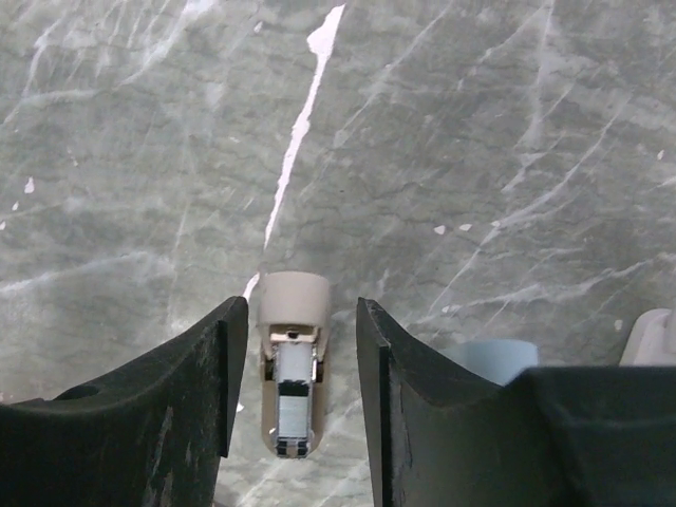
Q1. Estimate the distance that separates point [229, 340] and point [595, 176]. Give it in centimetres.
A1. About 16.7 centimeters.

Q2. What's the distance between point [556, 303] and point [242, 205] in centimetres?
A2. About 14.4 centimeters.

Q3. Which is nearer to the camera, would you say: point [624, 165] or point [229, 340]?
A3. Point [229, 340].

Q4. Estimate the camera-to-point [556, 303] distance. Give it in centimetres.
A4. About 20.7 centimeters.

